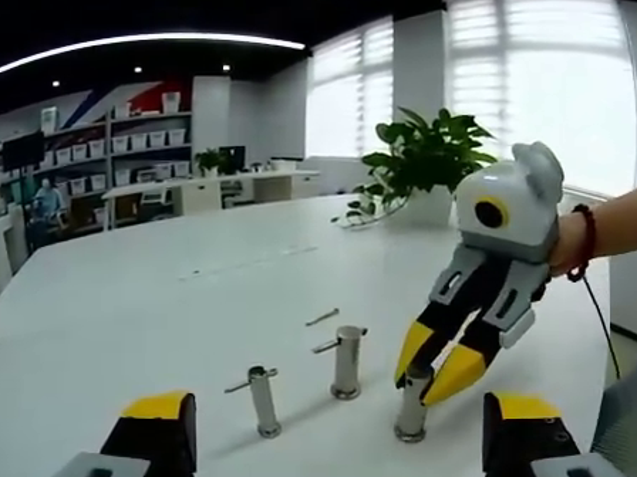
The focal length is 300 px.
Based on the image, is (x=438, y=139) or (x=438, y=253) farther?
(x=438, y=139)

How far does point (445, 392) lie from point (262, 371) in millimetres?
119

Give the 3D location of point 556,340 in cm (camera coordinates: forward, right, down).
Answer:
(28.1, 30.7, 12.4)

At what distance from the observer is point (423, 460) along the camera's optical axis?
0.161 m

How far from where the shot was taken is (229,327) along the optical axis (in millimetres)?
343

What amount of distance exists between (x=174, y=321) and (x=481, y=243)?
35.8 centimetres

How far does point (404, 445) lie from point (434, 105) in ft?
10.021

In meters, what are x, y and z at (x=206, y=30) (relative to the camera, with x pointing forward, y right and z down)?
(3.505, -1.703, -3.165)

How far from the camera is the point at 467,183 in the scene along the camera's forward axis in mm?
191

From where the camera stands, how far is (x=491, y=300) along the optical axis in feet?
0.642

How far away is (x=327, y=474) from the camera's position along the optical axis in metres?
0.157

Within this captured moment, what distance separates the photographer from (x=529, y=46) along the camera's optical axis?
167.5cm

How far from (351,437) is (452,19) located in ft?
11.152

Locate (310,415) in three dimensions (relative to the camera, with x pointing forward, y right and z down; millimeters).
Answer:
(213, -8, 142)

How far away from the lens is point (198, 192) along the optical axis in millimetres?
2889

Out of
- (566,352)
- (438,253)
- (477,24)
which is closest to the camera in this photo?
(566,352)

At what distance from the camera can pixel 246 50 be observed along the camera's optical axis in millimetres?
4613

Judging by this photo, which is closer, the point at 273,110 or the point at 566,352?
the point at 566,352

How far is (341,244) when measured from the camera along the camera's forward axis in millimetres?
669

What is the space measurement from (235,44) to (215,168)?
9.105 ft

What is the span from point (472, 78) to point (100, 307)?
3015 millimetres

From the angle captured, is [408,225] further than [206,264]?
Yes

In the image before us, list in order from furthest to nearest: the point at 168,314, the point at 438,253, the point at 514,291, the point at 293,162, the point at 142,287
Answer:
the point at 293,162, the point at 438,253, the point at 142,287, the point at 168,314, the point at 514,291
